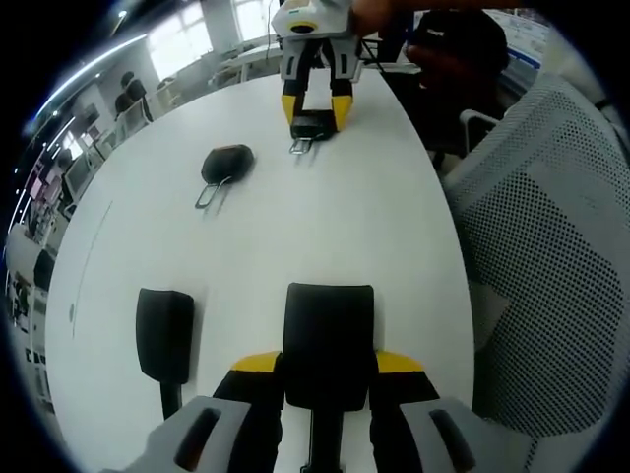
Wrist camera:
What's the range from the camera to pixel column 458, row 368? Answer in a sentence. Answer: The distance between the lens and pixel column 458, row 368 is 4 inches.
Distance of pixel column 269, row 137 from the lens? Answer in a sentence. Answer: Relative to the camera, pixel column 269, row 137 sits at a depth of 9 inches.
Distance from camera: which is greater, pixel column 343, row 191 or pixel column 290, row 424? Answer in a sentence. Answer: Checking pixel column 343, row 191 against pixel column 290, row 424, the farther from the camera turns out to be pixel column 343, row 191.
